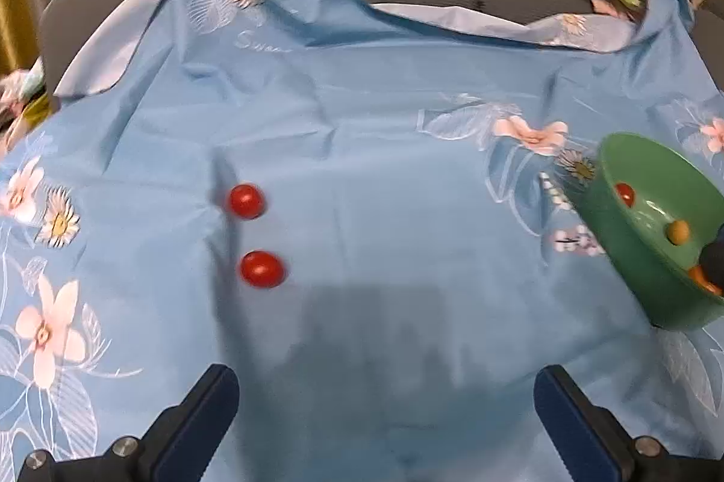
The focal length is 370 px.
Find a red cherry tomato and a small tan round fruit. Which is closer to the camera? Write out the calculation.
Red cherry tomato: pixel (261, 269), depth ≈ 21.3 cm
Small tan round fruit: pixel (679, 231), depth ≈ 28.0 cm
Depths: 21.3 < 28.0
Closer: red cherry tomato
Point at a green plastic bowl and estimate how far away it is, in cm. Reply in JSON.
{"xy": [668, 188], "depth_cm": 28.9}
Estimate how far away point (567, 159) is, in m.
0.348
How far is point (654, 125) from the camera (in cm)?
48.3
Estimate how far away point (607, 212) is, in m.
0.224
